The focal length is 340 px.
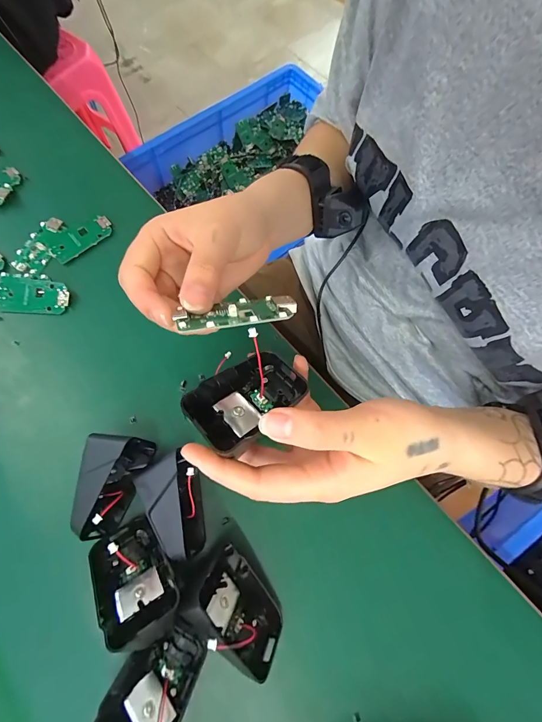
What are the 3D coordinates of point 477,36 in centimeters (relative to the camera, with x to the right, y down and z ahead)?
(10.3, -16.3, 16.3)

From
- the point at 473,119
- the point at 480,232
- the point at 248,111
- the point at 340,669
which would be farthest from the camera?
the point at 248,111

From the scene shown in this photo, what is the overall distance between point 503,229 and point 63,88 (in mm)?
1043

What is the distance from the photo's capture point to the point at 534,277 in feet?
0.641

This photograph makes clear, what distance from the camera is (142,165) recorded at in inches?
26.97

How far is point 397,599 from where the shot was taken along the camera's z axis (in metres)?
0.317

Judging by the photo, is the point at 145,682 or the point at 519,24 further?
the point at 145,682

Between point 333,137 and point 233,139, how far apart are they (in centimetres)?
57.9

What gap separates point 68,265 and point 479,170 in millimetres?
337

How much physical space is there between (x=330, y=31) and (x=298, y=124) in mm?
1454

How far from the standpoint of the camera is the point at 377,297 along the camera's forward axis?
13.78 inches

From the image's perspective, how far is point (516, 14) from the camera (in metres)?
0.146

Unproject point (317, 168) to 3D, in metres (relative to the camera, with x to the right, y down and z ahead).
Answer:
(0.039, -0.168, 0.281)

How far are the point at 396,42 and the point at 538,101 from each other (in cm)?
10.3

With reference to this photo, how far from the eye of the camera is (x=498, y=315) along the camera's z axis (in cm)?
22.6

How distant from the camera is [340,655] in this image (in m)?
0.285

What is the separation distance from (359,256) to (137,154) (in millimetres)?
580

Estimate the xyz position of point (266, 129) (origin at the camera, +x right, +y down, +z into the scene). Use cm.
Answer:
(-1.2, -57.7, 78.7)

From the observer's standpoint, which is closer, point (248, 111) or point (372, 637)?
point (372, 637)

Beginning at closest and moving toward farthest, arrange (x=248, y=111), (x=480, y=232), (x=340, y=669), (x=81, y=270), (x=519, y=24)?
(x=519, y=24), (x=480, y=232), (x=340, y=669), (x=81, y=270), (x=248, y=111)

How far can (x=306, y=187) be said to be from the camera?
0.275 meters

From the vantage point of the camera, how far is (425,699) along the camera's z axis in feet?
0.897

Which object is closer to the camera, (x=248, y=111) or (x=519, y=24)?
(x=519, y=24)
